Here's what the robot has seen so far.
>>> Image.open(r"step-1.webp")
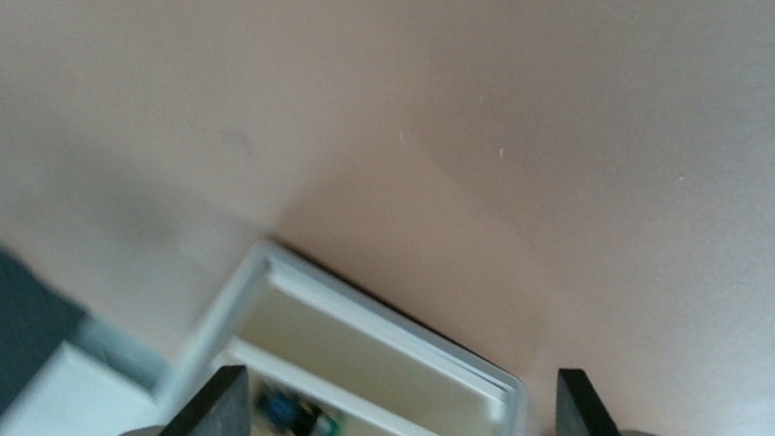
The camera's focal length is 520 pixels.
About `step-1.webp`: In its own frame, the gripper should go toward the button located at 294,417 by 106 mm to the left and 140 mm down.
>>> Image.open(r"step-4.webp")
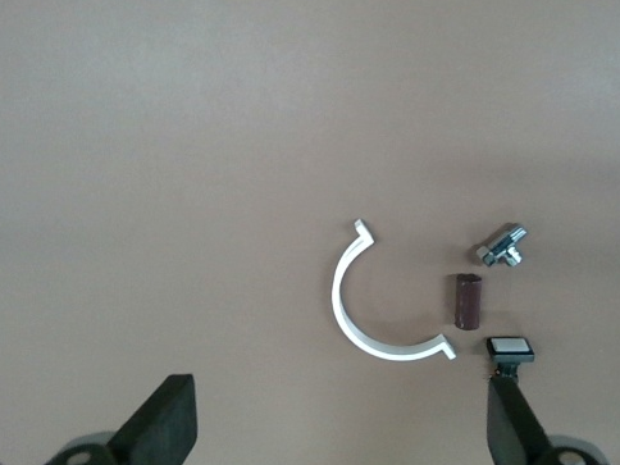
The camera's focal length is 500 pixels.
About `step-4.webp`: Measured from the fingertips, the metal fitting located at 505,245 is 433 mm away.
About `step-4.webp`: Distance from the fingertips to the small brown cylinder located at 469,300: 425 mm.
